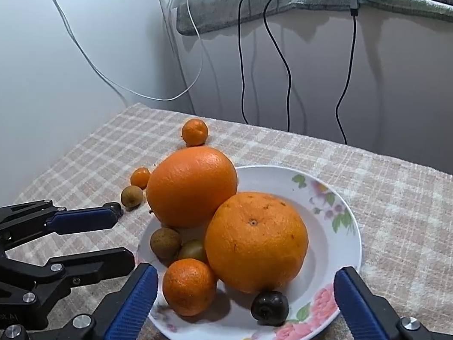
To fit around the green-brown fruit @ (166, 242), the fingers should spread 1 inch.
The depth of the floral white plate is 6 inches.
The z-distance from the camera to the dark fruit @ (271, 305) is 6 inches.
